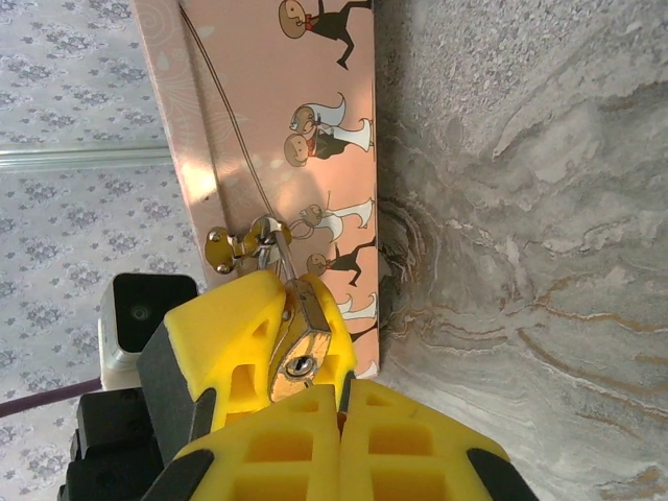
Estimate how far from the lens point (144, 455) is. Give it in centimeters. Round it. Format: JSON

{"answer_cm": 15}

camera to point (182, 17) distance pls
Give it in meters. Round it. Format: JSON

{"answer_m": 0.13}

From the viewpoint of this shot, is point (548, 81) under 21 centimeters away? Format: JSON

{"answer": true}

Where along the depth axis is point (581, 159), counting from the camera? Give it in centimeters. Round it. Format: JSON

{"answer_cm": 11}

